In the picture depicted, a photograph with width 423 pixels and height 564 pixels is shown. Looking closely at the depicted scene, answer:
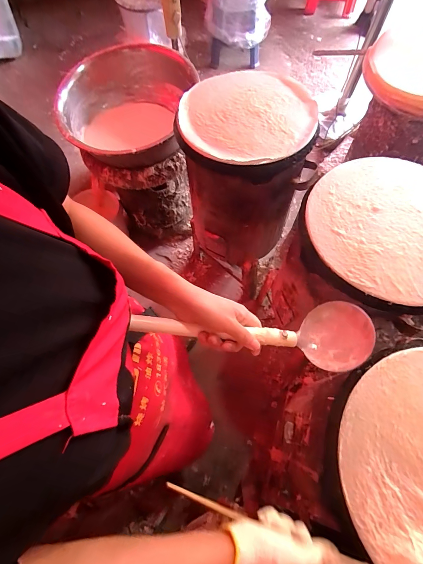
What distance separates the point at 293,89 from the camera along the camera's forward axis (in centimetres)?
81.4

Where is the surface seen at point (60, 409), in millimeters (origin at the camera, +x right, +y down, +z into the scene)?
(-115, 97, 220)

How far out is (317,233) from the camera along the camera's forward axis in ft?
2.047

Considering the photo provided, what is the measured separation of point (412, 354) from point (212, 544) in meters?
0.427

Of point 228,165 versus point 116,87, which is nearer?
point 228,165

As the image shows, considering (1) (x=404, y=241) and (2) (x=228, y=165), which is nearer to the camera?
(1) (x=404, y=241)

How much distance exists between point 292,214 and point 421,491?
1399mm

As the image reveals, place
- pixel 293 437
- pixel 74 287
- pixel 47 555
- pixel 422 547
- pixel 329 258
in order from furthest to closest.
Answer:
pixel 293 437, pixel 329 258, pixel 422 547, pixel 47 555, pixel 74 287

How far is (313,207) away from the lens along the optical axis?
2.130 ft

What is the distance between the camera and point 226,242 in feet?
3.358

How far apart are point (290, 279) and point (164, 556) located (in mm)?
635

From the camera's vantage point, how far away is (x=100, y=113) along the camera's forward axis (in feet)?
3.838

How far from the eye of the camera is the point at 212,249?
3.650ft

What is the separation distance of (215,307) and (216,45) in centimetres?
245.3

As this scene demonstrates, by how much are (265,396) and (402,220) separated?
0.903m

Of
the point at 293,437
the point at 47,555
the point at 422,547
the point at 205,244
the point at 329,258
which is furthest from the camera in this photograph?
the point at 205,244

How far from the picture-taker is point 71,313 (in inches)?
9.32

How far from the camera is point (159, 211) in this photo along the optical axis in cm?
138.8

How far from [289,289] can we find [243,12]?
79.85 inches

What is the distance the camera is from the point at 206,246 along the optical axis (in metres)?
1.128

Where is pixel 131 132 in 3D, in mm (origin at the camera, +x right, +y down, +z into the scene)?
(-324, -606, 1170)

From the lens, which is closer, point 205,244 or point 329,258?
point 329,258

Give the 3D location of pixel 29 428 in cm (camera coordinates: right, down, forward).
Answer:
(-12.7, 10.2, 20.1)
